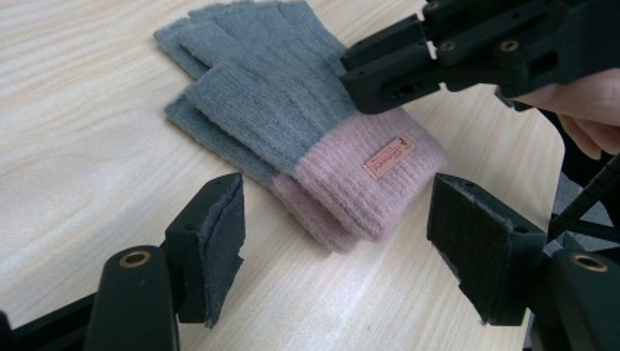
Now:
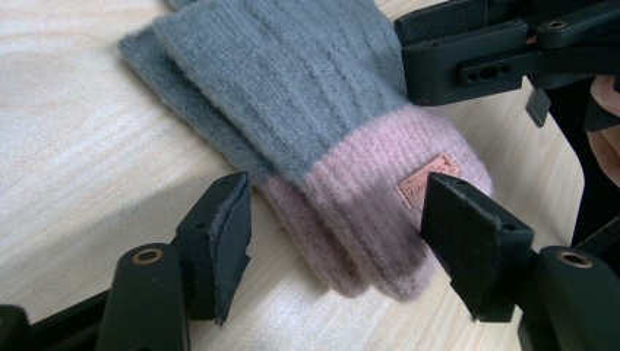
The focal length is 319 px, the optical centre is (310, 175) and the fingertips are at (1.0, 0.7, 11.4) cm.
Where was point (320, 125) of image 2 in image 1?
[302, 134]
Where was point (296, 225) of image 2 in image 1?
[297, 208]
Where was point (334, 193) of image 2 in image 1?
[315, 174]
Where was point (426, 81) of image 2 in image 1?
[362, 100]
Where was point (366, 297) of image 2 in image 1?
[360, 249]
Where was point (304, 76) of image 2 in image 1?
[286, 103]
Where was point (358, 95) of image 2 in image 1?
[328, 107]
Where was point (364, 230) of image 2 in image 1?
[340, 195]
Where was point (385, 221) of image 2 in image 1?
[353, 188]
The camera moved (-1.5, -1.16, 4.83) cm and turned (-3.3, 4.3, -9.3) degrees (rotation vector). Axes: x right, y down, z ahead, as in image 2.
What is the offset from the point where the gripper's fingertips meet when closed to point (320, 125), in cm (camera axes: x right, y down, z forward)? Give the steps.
In image 1: (302, 134)
Lens distortion: small
Corrected for the turn = (302, 134) rotated by (3.3, -4.3, 9.3) degrees = (286, 112)
Shift in x = 286 - 320 = -34 px
Pixels from centre = 286 - 310 = -24 px
Depth = (focal length * move right - pixels from centre * move ahead) / shift = (319 * (-1.5) - (-24) * 4.83) / (-34) = (-478.5 - (-115.92)) / (-34) = -362.58 / (-34) = 10.7 cm
Right of the camera = (x - centre x) * depth / focal length = (320 - 310) * 10.7 / 319 = 0.3 cm
Down from the camera = (y - centre y) * depth / focal length = (125 - 175) * 10.7 / 319 = -1.7 cm
From the fingertips = (right, down, depth) - fingertips = (0.3, -1.7, 10.7) - (1.0, 0.7, 11.4) = (-0.7, -2.4, -0.7) cm
If I closed now, would that point be between the fingertips? no
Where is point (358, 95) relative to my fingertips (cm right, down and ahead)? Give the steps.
In image 1: (328, 107)
Lens distortion: small
Corrected for the turn = (328, 107) rotated by (3.3, -4.3, 9.3) degrees = (317, 90)
Shift in x = 317 - 358 = -41 px
Pixels from centre = 317 - 310 = 7 px
Depth = (focal length * move right - pixels from centre * move ahead) / shift = (319 * (-1.5) - 7 * 4.83) / (-41) = (-478.5 - 33.81) / (-41) = -512.31 / (-41) = 12.5 cm
Right of the camera = (x - centre x) * depth / focal length = (358 - 310) * 12.5 / 319 = 1.9 cm
Down from the camera = (y - centre y) * depth / focal length = (95 - 175) * 12.5 / 319 = -3.1 cm
From the fingertips = (right, down, depth) - fingertips = (1.9, -3.1, 12.5) - (1.0, 0.7, 11.4) = (0.9, -3.8, 1.1) cm
If I closed now, would that point be between the fingertips? no
